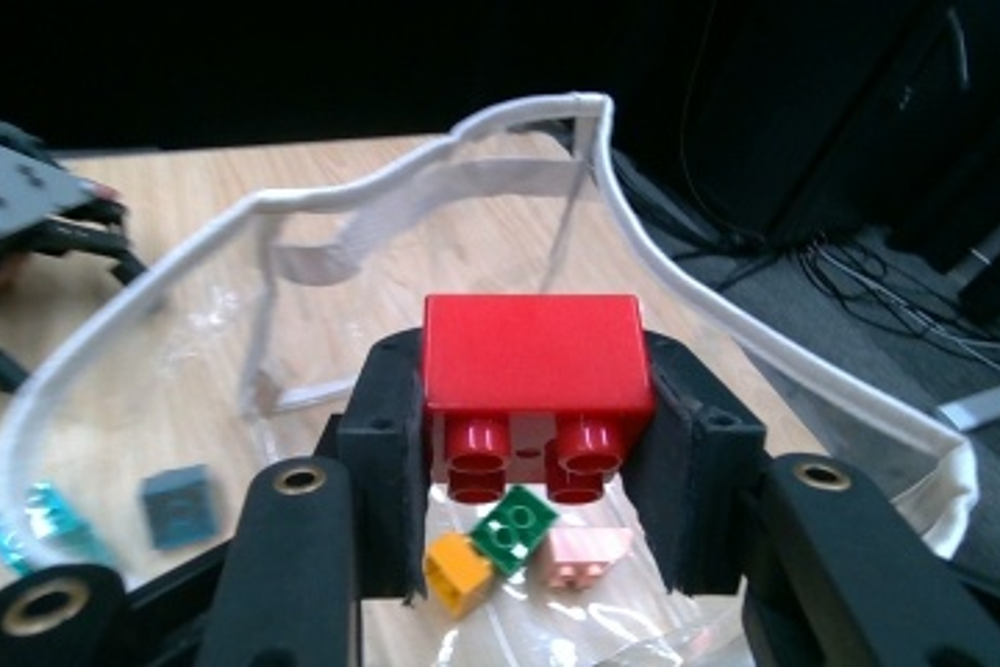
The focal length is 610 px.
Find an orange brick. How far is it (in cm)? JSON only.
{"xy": [459, 573], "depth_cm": 29.9}
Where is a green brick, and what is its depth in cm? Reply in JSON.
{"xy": [512, 529], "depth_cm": 33.0}
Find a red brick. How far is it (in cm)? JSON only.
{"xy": [537, 368], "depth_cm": 8.8}
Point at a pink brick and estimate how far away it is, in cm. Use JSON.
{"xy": [587, 551], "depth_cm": 32.1}
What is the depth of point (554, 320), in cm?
9.2
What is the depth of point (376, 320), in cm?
44.5
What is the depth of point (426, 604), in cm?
31.9
